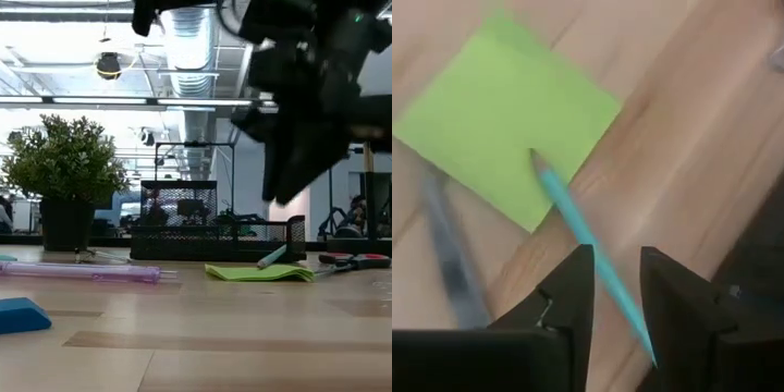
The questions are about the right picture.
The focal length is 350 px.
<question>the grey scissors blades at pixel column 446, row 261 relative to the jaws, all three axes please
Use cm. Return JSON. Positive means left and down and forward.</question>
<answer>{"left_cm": 7, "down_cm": 3, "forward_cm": 4}</answer>
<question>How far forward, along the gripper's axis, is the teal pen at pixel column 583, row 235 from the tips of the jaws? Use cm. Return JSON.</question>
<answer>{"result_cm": 5}</answer>
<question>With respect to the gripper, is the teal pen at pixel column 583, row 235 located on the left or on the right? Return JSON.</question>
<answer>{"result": "left"}</answer>
